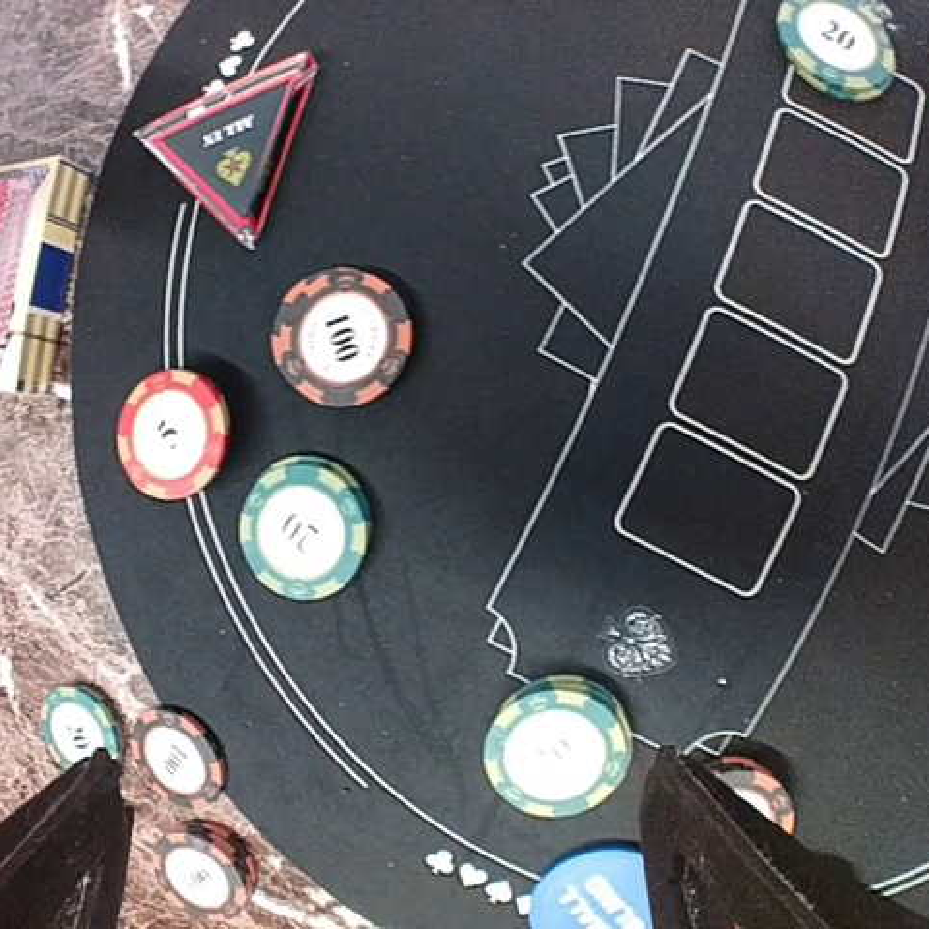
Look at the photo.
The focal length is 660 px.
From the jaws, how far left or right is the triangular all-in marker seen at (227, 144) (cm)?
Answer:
Left: 5.3 centimetres.
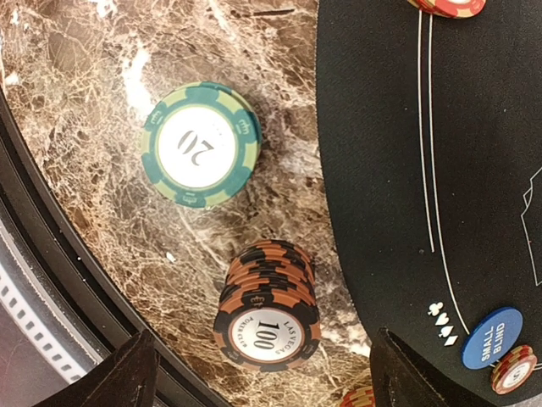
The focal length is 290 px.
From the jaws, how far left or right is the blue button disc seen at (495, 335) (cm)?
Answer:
Right: 14.5 centimetres.
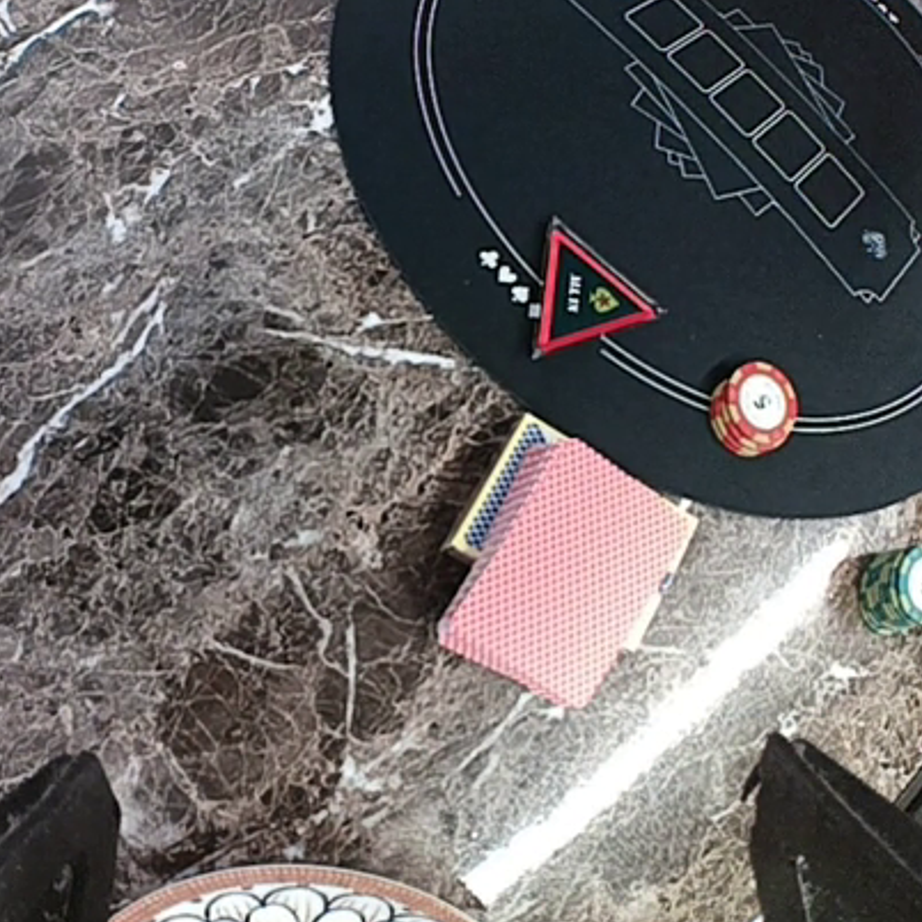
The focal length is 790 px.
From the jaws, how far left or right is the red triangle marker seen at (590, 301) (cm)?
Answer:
Right: 7.7 centimetres.
